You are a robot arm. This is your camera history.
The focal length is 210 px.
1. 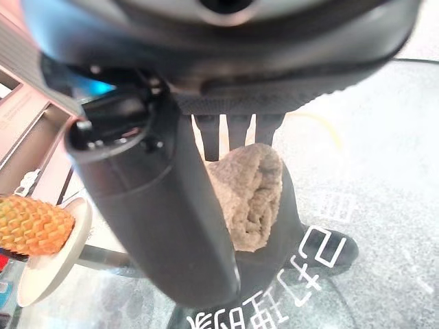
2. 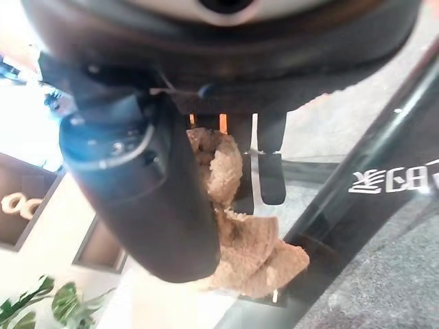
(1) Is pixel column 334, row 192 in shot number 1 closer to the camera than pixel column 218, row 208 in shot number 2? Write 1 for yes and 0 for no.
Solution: 0
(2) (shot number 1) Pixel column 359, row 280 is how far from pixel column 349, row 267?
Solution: ~0.8 cm
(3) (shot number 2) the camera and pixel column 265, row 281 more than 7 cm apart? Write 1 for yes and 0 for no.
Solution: 1
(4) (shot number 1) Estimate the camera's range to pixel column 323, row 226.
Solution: ~14.8 cm
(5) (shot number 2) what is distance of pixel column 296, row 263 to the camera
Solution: ~10.4 cm
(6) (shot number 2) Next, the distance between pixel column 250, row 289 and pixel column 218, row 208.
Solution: ~4.6 cm
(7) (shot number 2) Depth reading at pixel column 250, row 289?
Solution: ~10.2 cm
